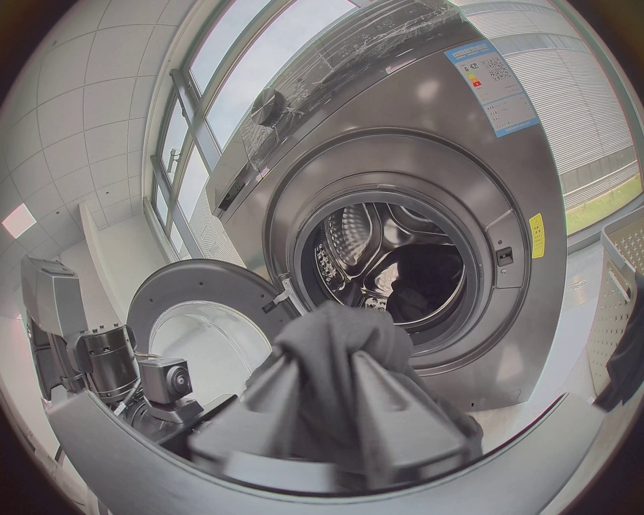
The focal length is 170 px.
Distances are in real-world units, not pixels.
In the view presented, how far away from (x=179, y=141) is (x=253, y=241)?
2.22 meters

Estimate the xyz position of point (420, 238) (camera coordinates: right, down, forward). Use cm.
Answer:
(27.8, -5.6, 45.7)

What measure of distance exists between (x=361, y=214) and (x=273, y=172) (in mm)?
328

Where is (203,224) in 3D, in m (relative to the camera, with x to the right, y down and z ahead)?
(-1.432, -0.396, 1.819)

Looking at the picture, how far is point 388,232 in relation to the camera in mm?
488

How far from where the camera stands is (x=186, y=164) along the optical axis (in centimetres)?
157.2

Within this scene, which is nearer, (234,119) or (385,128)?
(385,128)

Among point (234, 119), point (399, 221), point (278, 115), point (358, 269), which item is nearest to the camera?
point (278, 115)

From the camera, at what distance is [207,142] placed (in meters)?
1.13

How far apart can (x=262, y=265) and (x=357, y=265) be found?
0.34 meters

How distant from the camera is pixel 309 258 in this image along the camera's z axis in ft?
1.13

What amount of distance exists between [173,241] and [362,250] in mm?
3821

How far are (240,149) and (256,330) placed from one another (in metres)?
0.35

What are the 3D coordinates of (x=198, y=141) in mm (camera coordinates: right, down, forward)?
(-1040, -977, 1091)

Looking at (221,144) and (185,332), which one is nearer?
(185,332)

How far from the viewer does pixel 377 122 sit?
0.528 ft

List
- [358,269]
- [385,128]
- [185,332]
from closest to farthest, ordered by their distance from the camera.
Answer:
[385,128]
[185,332]
[358,269]

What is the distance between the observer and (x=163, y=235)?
8.919 feet

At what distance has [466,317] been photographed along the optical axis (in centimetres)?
20.8

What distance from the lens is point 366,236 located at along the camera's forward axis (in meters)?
0.54

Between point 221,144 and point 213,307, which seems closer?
point 213,307

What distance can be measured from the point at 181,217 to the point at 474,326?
3077 millimetres

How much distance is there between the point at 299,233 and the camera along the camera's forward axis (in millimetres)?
291
